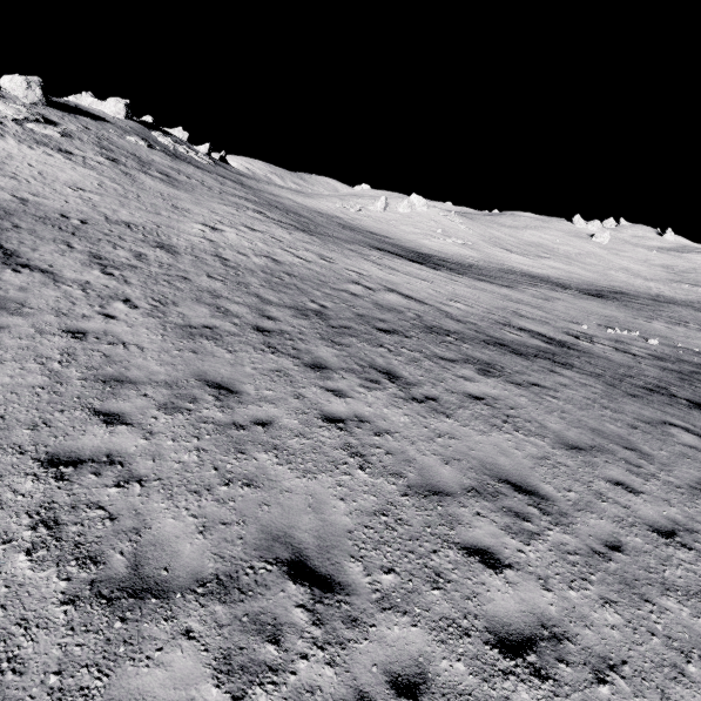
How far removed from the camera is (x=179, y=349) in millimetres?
8247

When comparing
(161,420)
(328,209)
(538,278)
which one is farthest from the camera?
(328,209)

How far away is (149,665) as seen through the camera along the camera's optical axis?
10.5ft

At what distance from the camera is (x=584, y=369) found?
13.5 metres

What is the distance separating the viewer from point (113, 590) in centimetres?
365

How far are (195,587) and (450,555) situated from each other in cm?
308

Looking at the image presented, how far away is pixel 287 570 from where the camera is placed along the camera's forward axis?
167 inches

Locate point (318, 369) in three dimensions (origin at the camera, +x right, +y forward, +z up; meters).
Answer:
(-0.75, 8.88, -0.44)

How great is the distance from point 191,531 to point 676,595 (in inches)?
253

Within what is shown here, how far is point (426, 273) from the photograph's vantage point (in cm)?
2564

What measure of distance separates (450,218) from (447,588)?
6397 centimetres

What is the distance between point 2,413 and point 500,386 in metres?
10.4

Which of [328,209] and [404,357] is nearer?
[404,357]

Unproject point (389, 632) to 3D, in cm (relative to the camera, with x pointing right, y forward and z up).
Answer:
(40, 388, -289)

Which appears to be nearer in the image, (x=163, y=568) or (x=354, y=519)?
(x=163, y=568)

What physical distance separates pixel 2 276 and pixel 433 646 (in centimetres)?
1222

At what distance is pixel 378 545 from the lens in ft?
15.8

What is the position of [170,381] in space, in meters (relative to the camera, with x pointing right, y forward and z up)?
(-3.41, 7.08, -0.57)

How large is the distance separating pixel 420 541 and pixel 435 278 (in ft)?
69.1

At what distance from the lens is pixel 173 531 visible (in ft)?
14.2

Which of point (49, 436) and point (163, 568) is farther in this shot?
point (49, 436)

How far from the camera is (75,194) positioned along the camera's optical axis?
62.4 ft

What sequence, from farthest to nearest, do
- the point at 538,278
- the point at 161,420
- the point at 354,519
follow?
the point at 538,278 → the point at 161,420 → the point at 354,519
